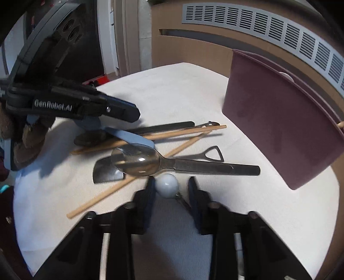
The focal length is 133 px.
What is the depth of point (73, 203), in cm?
10.5
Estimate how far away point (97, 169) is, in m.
0.133
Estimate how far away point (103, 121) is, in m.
0.186
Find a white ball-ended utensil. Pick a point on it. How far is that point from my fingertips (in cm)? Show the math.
Where the fingertips would meet: at (172, 182), depth ≈ 12.9 cm
White ball-ended utensil: at (167, 185), depth ≈ 10.9 cm
Ahead = object depth - fingertip depth = 10.9 - 12.9 = -2.0 cm
Right of the fingertips ≈ -0.4 cm
Down from the fingertips ≈ -0.3 cm
Distance = √(ahead² + right² + down²) = √((-2.0)² + (-0.4)² + (-0.3)²) = 2.1 cm
